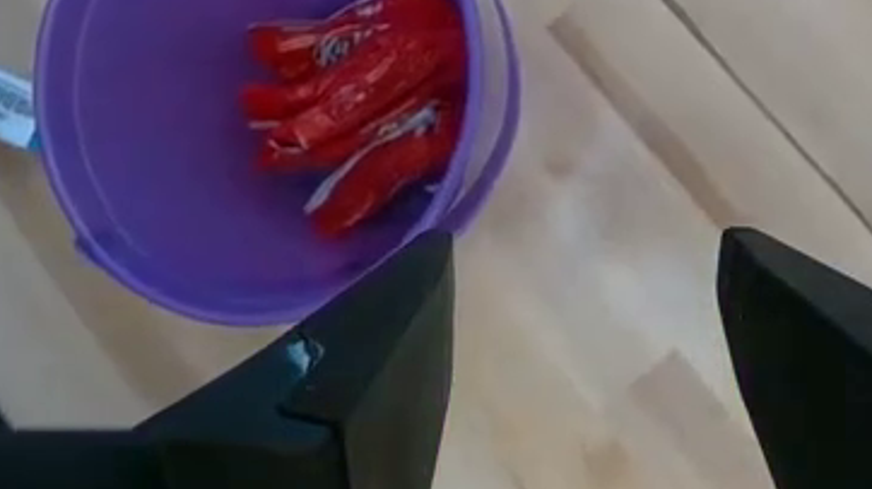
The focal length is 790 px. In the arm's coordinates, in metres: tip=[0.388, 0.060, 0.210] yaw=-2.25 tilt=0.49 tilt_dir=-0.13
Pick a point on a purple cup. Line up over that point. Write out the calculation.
Purple cup: pixel (261, 71)
Spot straight below the gripper: (702, 210)
Offset right in the picture ~ -0.176 m
Offset up in the picture ~ 0.057 m
Picture right, in the arm's axes = (cos(yaw), sin(yaw)) = (cos(-2.25), sin(-2.25)) = (-0.628, -0.778)
Picture up, in the arm's axes = (-sin(yaw), cos(yaw)) = (0.778, -0.628)
Move = offset right * picture right + offset up * picture up = -0.176 * (-0.628, -0.778) + 0.057 * (0.778, -0.628) = (0.155, 0.101) m
Target = tip + move = (0.388, 0.060) + (0.155, 0.101) = (0.543, 0.161) m
Distance to move = sqrt(0.155**2 + 0.101**2) = 0.185 m
Lined up already (within 0.02 m)? 0.185 >= 0.02, so no
